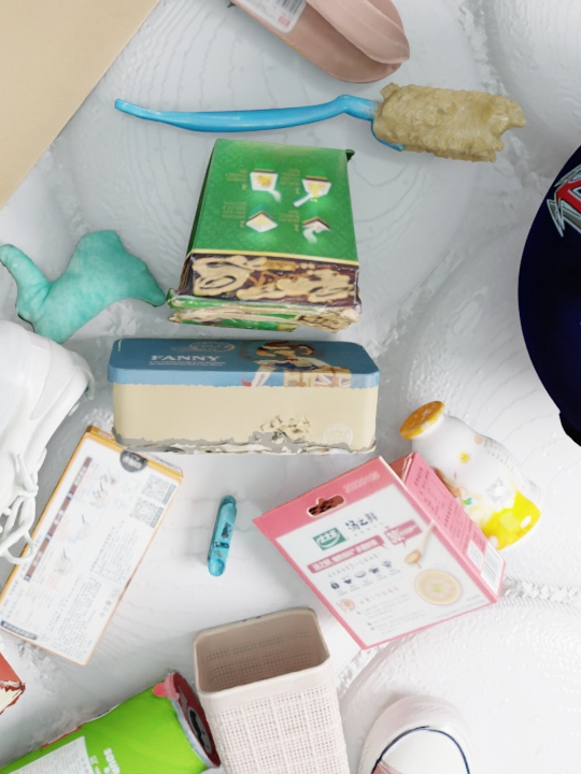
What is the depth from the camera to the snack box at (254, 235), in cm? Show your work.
Edge pixels: (169, 300), (361, 300)
Real span across the view ≈ 12.0 cm
Apparent span = 361 − 169 = 192 px
Focal length ≈ 990 px
Distance = focal length × real span ÷ apparent span = 990 × 12.0 ÷ 192 = 61.9 cm
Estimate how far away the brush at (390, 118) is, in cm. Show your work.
Edge pixels: (116, 100), (502, 141)
Real span across the view ≈ 24.5 cm
Apparent span = √((502 − 116)² + (141 − 100)²) = 388 px
Distance = focal length × real span ÷ apparent span = 990 × 24.5 ÷ 388 = 62.5 cm
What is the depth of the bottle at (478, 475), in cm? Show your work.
Edge pixels: (422, 405), (529, 532)
Real span across the view ≈ 11.2 cm
Apparent span = √((529 − 422)² + (532 − 405)²) = 166 px
Distance = focal length × real span ÷ apparent span = 990 × 11.2 ÷ 166 = 66.8 cm
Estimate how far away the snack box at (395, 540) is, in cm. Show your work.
Edge pixels: (253, 521), (498, 596)
Real span across the view ≈ 17.0 cm
Apparent span = √((498 − 253)² + (596 − 521)²) = 256 px
Distance = focal length × real span ÷ apparent span = 990 × 17.0 ÷ 256 = 65.7 cm
